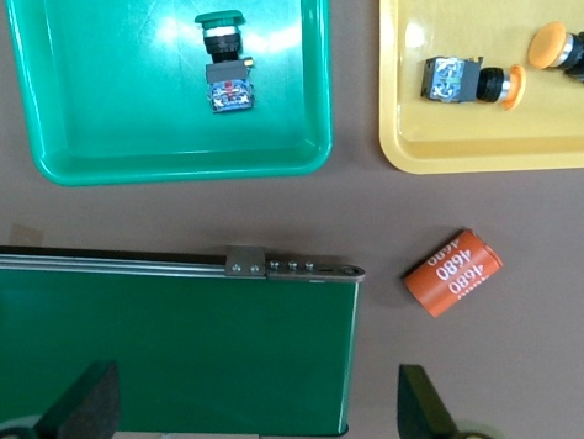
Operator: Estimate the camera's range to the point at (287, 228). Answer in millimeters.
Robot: 448 millimeters
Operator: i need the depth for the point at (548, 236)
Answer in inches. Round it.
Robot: 18 inches
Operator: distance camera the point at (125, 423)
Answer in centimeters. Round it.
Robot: 42 centimeters
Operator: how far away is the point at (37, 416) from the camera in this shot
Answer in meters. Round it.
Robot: 0.41 meters
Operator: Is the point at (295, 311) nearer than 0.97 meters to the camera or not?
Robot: yes
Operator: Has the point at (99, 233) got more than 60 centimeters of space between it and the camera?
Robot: no
